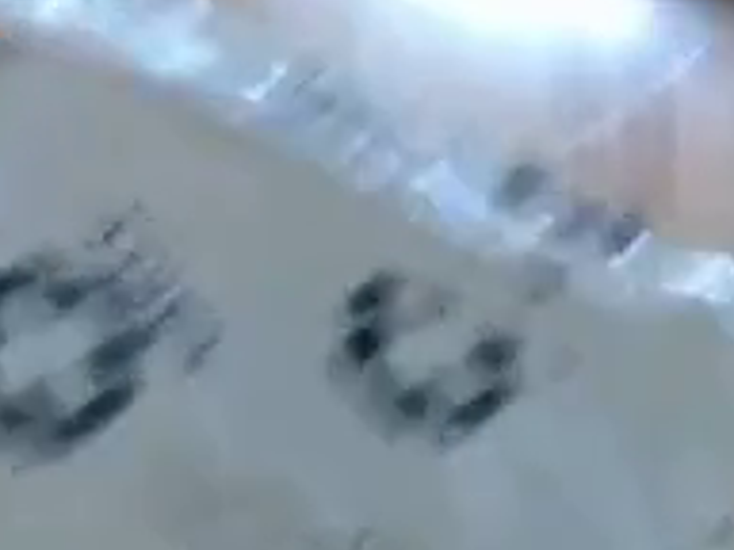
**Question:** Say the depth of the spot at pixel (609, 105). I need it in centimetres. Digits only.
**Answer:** 28.1

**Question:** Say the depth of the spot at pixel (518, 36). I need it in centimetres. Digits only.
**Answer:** 28.5

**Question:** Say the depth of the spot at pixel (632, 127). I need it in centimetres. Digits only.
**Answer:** 27.8

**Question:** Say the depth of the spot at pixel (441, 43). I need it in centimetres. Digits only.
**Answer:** 27.3

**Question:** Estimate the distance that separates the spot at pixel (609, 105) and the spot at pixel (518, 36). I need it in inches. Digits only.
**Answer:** 1.0

